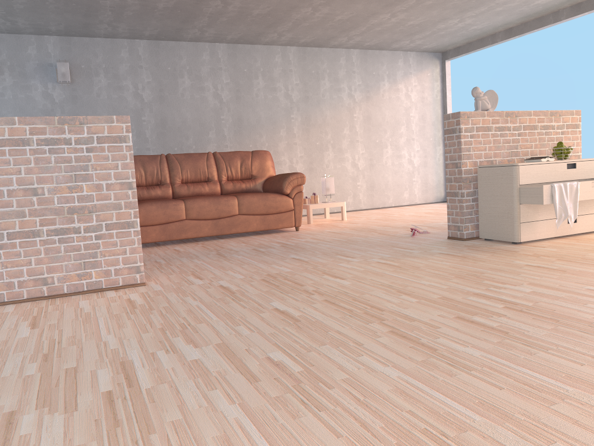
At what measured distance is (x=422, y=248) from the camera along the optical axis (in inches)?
157

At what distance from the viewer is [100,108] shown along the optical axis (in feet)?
21.2

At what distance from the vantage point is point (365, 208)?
8.10 m

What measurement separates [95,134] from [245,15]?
3403mm

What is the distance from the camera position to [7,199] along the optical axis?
2.91 m

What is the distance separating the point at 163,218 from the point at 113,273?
2.00 meters

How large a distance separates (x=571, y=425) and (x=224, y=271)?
8.55ft

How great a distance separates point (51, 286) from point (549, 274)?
2.84 m

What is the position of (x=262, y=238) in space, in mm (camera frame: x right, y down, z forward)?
(-353, 163, 5256)

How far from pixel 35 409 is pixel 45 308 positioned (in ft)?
4.67

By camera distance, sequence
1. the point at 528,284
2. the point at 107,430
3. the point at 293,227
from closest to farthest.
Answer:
the point at 107,430 → the point at 528,284 → the point at 293,227

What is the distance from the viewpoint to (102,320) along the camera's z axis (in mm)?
2468

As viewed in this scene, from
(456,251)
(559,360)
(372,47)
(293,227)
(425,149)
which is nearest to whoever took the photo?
(559,360)

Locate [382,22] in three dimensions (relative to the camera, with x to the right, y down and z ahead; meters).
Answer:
(1.09, -2.54, 6.53)

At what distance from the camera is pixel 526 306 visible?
224cm

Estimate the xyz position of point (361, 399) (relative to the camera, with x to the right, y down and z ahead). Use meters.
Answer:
(0.18, 0.49, 1.44)

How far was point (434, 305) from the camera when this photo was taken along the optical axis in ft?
7.76

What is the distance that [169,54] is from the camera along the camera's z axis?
6751mm

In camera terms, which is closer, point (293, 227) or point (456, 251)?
point (456, 251)

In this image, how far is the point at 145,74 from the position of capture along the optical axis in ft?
21.8

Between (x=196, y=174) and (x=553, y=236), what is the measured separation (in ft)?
12.3

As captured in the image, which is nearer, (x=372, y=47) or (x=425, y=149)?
(x=372, y=47)

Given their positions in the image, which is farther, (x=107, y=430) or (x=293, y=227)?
(x=293, y=227)
